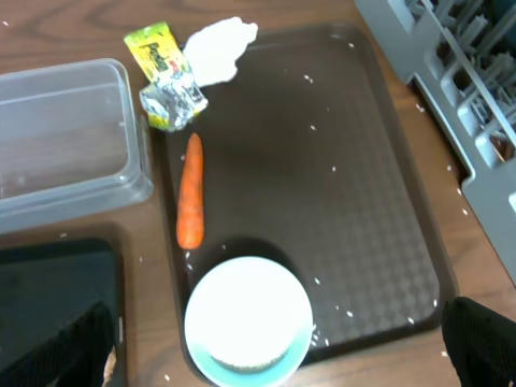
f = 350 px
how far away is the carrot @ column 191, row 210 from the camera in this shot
I'd say 376 mm.

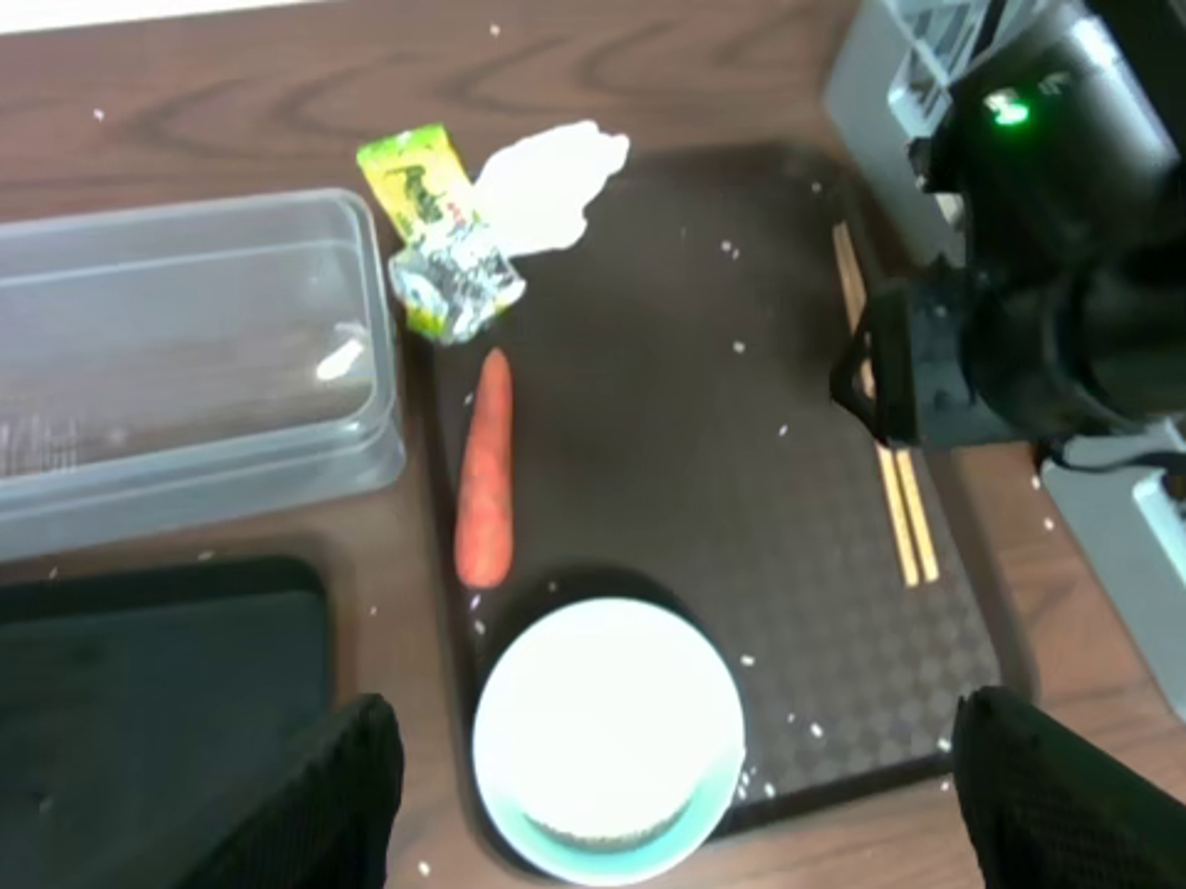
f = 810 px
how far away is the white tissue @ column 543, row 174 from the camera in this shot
I'd say 498 mm.

